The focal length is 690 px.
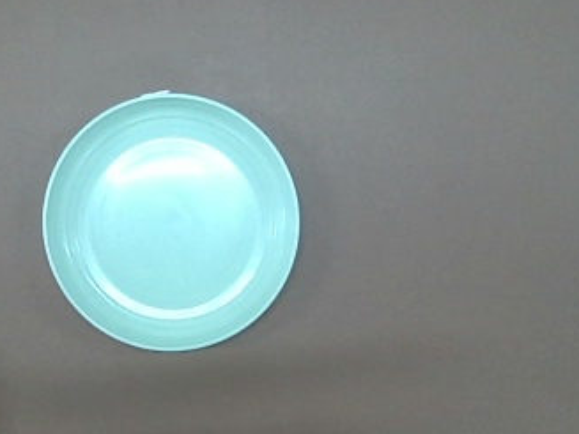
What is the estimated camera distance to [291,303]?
557mm

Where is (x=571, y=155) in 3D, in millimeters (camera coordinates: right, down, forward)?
(219, -47, 584)

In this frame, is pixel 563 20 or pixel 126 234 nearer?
pixel 126 234

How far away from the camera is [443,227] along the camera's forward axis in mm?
571

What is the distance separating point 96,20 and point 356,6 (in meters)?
0.203

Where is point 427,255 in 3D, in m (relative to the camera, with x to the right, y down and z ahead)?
(0.109, 0.033, 0.570)

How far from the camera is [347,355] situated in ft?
1.841

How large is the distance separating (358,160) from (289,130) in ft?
0.196

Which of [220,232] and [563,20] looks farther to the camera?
[563,20]

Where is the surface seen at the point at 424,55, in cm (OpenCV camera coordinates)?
(10.2, -12.4, 57.1)

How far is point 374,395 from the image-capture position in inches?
22.17

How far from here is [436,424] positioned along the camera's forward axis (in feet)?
1.866

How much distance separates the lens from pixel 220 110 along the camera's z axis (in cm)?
53.3

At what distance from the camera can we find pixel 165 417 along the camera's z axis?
1.783 feet

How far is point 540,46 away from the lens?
58.2cm

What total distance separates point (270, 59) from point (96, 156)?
0.511 feet

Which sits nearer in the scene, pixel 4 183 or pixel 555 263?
pixel 4 183

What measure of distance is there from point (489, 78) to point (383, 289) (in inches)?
7.23

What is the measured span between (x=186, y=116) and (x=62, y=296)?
0.175 metres

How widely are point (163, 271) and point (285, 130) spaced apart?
0.148 meters

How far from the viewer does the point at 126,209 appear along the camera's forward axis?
1.764ft
